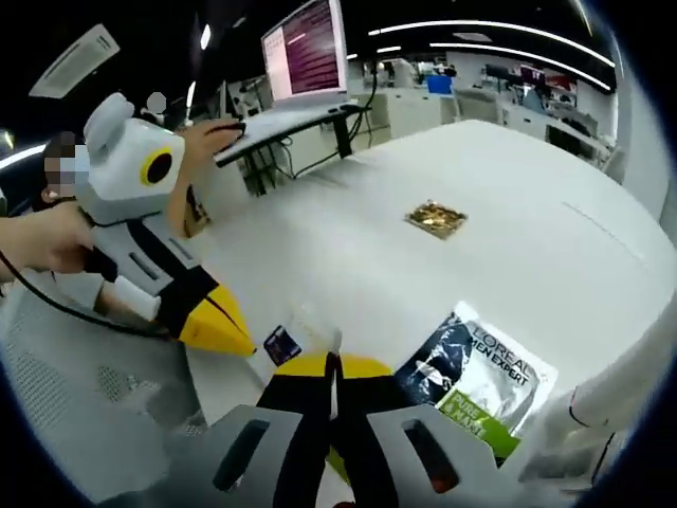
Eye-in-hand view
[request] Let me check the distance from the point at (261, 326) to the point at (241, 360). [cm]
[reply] 3.8cm.
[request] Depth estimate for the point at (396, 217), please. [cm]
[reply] 28.0cm.
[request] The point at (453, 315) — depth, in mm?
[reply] 164mm.
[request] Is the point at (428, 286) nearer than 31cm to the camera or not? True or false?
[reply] True.
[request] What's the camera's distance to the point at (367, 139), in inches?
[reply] 116.4in.
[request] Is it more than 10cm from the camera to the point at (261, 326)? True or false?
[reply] True.
